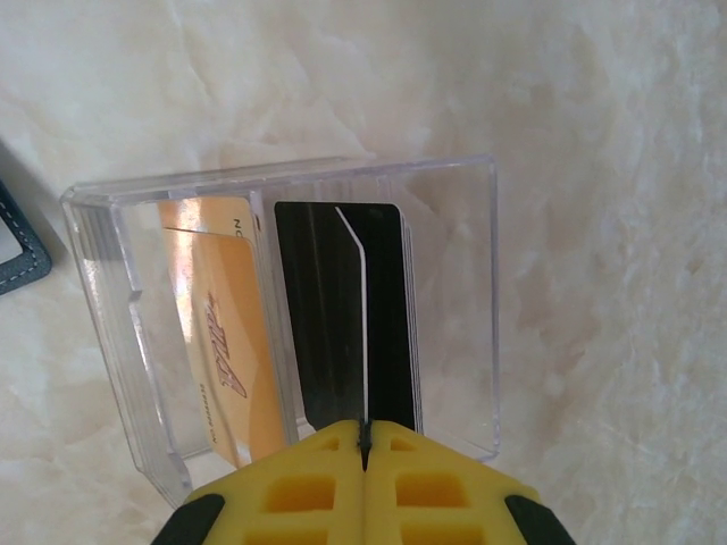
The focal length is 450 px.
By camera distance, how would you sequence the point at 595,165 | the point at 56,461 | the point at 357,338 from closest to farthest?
the point at 357,338, the point at 56,461, the point at 595,165

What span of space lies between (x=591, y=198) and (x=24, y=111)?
24.4cm

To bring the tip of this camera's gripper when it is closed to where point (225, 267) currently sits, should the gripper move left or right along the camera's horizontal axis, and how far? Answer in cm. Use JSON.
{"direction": "left", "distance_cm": 3.9}

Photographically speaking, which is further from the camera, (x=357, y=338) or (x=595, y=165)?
(x=595, y=165)

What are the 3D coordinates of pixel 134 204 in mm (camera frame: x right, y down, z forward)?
(-75, -24, 146)

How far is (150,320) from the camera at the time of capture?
15.5 centimetres

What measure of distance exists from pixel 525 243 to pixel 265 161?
133 mm

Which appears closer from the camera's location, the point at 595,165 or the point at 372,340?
the point at 372,340

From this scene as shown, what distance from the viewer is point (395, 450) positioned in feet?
0.258

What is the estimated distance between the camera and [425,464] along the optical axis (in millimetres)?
72

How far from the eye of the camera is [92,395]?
155mm

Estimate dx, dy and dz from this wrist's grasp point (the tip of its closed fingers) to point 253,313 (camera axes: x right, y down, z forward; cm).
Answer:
(-3.0, -2.6, 2.5)

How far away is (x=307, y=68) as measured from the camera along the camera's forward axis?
16.1 cm

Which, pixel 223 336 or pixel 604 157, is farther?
pixel 604 157

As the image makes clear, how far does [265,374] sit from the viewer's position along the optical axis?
124mm

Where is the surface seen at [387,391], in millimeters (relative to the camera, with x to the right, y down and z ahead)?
(7, 31, 124)

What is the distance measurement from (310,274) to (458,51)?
0.386ft

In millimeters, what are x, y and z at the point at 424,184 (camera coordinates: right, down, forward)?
(26, -40, 192)

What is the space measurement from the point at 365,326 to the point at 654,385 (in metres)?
0.275

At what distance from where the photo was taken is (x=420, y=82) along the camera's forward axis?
180 millimetres

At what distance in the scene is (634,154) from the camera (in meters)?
0.241

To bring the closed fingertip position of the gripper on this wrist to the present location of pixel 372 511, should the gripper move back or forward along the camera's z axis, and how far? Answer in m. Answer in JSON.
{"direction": "back", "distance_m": 0.034}

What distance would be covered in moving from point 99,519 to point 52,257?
10.0cm

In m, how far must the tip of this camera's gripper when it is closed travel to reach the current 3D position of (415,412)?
0.033

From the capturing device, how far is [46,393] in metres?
0.149

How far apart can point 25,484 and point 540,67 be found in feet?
0.865

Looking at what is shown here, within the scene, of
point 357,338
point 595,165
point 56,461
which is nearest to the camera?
point 357,338
